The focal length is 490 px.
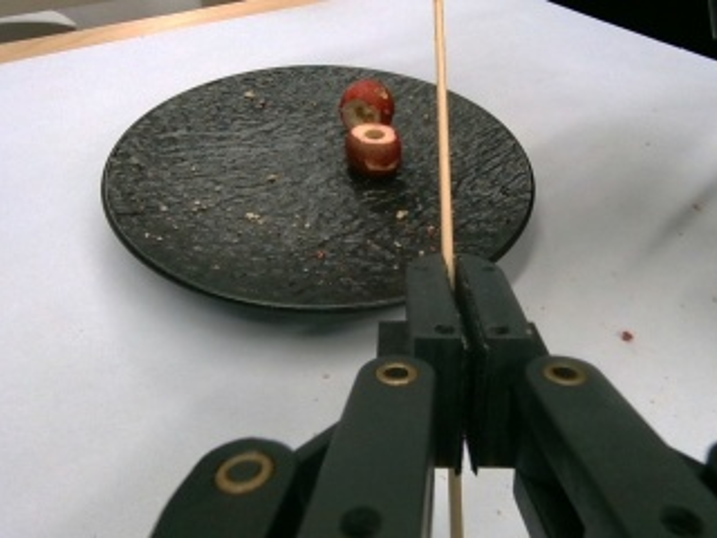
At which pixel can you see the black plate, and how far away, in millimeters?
(202,178), 246 millimeters

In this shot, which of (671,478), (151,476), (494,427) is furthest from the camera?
(151,476)

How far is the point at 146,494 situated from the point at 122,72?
0.31 m

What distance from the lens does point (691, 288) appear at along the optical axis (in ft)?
0.72

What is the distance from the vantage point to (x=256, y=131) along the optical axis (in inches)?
11.06

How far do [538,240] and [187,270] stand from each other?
0.17 m

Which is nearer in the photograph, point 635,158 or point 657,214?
point 657,214

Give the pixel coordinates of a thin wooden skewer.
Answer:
(444,135)

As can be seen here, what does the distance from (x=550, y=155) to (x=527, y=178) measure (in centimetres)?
7.3

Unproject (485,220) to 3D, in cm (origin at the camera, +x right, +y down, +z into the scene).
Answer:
(6.0, -2.3, 22.4)

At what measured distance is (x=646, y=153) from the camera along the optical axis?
0.30 m

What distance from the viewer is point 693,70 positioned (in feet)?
1.33

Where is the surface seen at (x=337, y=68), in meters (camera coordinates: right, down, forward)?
(-0.013, -0.131, 0.317)

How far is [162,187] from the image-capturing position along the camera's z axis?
0.23 m

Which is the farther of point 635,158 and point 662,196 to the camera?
point 635,158

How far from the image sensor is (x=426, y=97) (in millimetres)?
303

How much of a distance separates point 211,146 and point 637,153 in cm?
26.5

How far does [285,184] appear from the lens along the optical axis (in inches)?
9.86

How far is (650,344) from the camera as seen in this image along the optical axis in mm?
196
